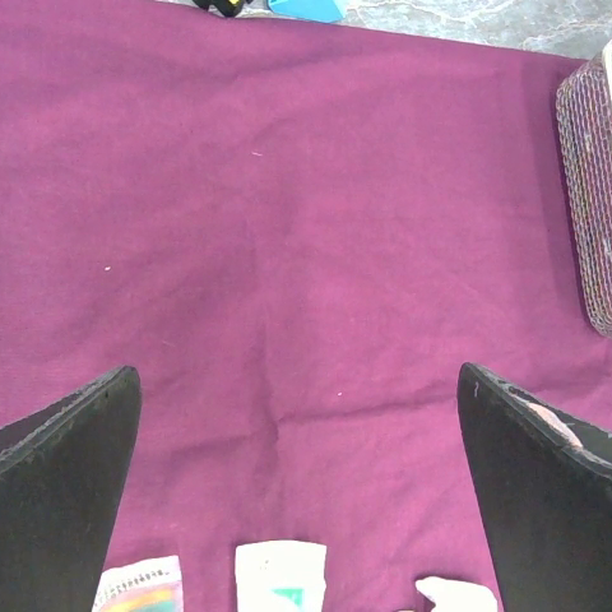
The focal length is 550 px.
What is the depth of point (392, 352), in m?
0.41
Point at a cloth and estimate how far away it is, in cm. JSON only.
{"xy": [236, 204], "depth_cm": 38.5}
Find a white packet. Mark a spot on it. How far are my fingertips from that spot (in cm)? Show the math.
Where the fingertips would meet: pixel (296, 376), depth ≈ 14.9 cm
White packet: pixel (277, 566), depth ≈ 35.6 cm
Ahead = object depth - fingertip depth = 35.6 - 14.9 = 20.7 cm
Right of the fingertips ≈ -1.5 cm
Down from the fingertips ≈ 14.9 cm
Distance = √(ahead² + right² + down²) = √(20.7² + (-1.5)² + 14.9²) = 25.5 cm
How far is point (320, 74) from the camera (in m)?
0.42
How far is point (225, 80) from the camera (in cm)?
39.4
